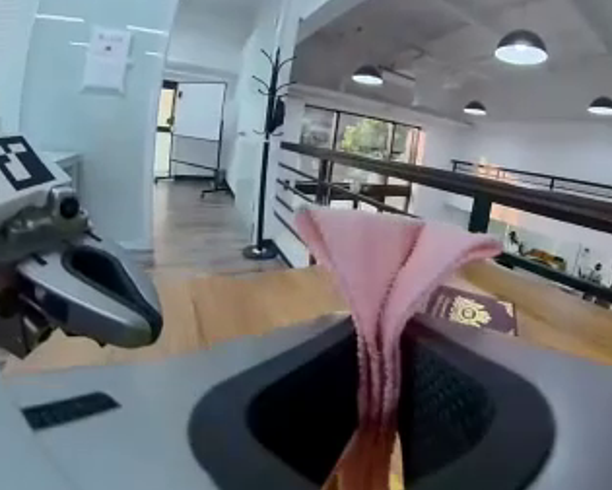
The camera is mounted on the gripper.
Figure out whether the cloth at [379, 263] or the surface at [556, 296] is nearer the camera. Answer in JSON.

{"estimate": "cloth at [379, 263]"}

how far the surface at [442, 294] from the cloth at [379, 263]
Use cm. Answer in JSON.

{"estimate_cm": 45.8}

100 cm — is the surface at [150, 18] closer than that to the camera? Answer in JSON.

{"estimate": false}

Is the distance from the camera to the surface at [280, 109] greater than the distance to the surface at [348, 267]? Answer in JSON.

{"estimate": true}

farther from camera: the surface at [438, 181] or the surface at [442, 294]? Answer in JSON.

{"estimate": "surface at [438, 181]"}

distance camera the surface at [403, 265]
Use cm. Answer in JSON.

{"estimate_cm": 8.9}

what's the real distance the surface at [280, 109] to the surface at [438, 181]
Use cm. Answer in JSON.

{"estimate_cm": 158.9}

